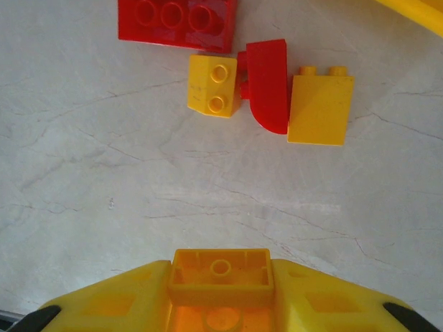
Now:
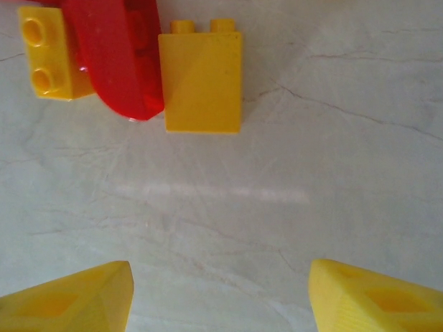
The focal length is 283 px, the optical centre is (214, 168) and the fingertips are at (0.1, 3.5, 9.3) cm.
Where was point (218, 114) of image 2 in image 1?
[329, 131]
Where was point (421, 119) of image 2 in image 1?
out of view
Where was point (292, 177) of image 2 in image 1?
[373, 180]
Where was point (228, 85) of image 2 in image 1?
[340, 112]
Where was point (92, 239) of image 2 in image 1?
[200, 224]
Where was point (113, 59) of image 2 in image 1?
[270, 92]
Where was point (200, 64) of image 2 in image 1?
[321, 96]
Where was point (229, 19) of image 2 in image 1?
[343, 66]
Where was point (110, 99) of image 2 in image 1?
[262, 118]
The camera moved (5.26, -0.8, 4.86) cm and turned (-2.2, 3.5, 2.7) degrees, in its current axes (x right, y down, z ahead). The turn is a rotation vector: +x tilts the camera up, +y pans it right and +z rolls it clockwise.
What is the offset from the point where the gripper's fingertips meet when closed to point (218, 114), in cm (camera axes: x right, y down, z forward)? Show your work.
In image 1: (329, 131)
Lens distortion: small
Corrected for the turn = (329, 131) rotated by (2.2, -3.5, -2.7) degrees = (308, 116)
Disparity in x = 308 - 218 = 90 px
Pixels from centre = 308 - 214 = 94 px
Depth = (focal length * move right - pixels from centre * move ahead) / disparity = (283 * 5.26 - 94 * 4.86) / 90 = (1488.58 - 456.84) / 90 = 1031.74 / 90 = 11.5 cm
Right of the camera = (x - centre x) * depth / focal length = (218 - 214) * 11.5 / 283 = 0.2 cm
Down from the camera = (y - centre y) * depth / focal length = (114 - 168) * 11.5 / 283 = -2.2 cm
From the fingertips = (right, down, depth) - fingertips = (0.2, -2.2, 11.5) - (0.1, 3.5, 9.3) = (0.1, -5.7, 2.2) cm
Between the fingers? no
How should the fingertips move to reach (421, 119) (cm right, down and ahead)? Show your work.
In image 1: out of view, so can't triangulate
Depth: about 11.5 cm
Right of the camera = (x - centre x) * depth / focal length = (421 - 214) * 11.5 / 283 = 8.4 cm
Down from the camera = (y - centre y) * depth / focal length = (119 - 168) * 11.5 / 283 = -2.0 cm
From the fingertips = (right, down, depth) - fingertips = (8.4, -2.0, 11.5) - (0.1, 3.5, 9.3) = (8.3, -5.5, 2.2) cm
Between the fingers? no
